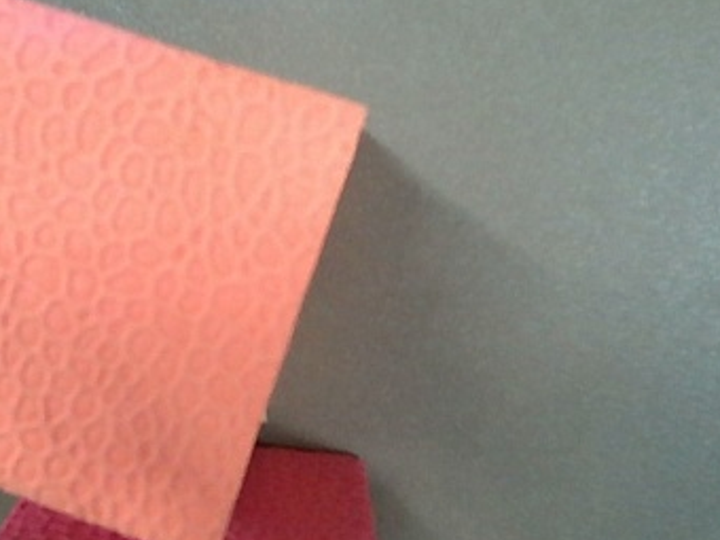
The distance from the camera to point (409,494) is 0.164 m.
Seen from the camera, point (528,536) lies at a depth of 0.166 m.
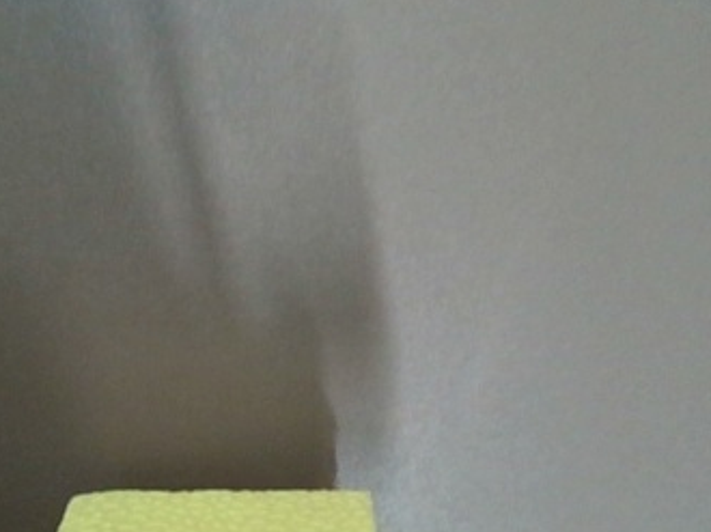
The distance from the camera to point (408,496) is 0.182 m.
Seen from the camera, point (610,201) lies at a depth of 0.180 m.
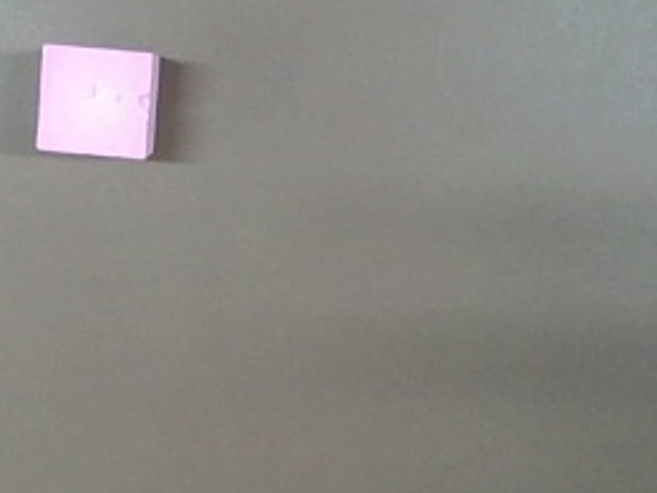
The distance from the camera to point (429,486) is 0.655 m.
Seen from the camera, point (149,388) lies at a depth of 0.621 m.
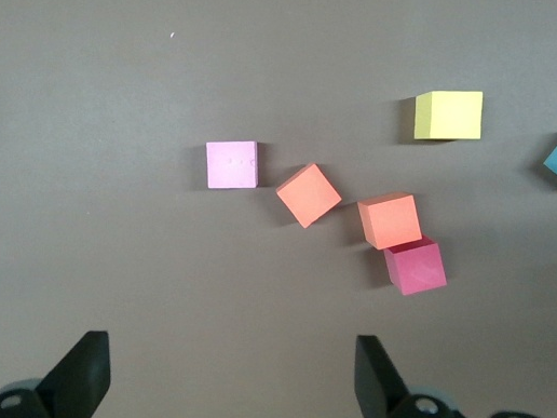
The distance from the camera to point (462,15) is 0.575 m.
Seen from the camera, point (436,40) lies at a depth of 0.579 m.
